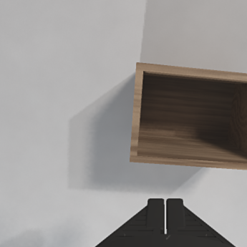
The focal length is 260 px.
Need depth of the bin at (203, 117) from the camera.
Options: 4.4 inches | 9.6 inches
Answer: 9.6 inches
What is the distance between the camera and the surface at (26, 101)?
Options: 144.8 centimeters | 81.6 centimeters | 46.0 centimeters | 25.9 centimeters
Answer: 25.9 centimeters
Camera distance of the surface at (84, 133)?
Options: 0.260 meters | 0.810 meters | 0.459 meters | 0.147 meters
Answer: 0.260 meters
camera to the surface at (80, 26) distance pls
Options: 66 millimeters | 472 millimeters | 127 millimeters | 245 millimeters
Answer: 245 millimeters
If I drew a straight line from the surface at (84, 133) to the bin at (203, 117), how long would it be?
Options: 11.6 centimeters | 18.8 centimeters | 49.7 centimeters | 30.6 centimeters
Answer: 11.6 centimeters
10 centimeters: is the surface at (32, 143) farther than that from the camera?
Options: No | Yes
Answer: Yes
